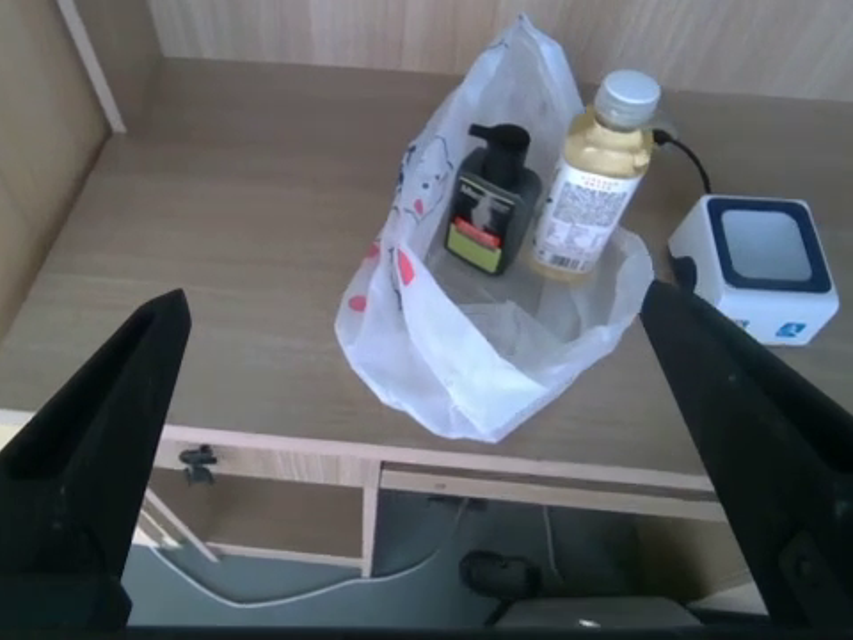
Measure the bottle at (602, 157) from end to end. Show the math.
True size ≈ 17.4 cm
Endpoints: (545, 273), (644, 75)
Size in pixels = √((644 − 545)² + (273 − 75)²) = 221 px
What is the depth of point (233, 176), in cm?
59.3
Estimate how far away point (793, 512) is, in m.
0.085
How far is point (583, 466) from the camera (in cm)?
42.9
